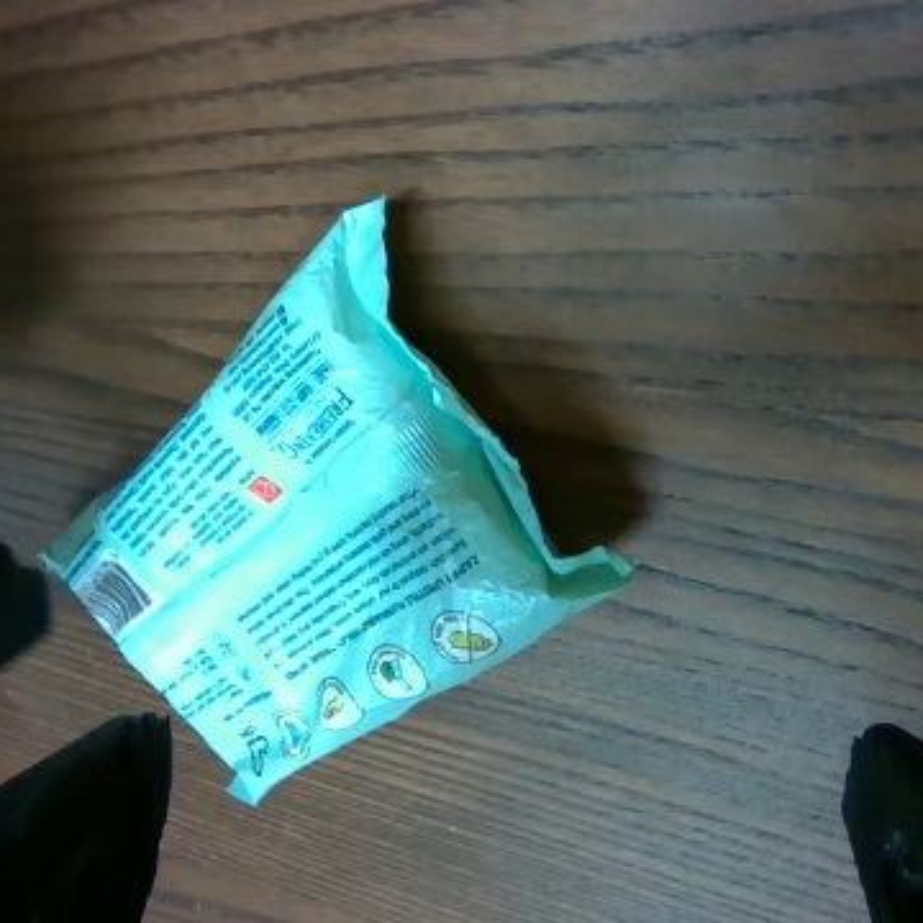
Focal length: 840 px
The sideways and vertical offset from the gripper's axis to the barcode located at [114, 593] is 8.7 cm left and 3.0 cm down.
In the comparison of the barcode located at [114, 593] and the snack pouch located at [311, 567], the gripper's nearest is the snack pouch.
